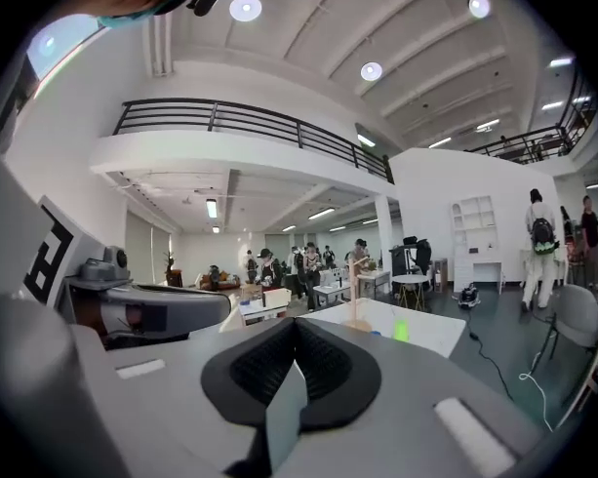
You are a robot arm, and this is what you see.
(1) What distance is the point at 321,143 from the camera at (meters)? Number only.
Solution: 2.75
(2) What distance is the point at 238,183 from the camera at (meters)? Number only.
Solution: 2.75
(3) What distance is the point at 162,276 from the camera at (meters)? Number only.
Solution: 3.83
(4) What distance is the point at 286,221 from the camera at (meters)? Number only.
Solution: 5.81
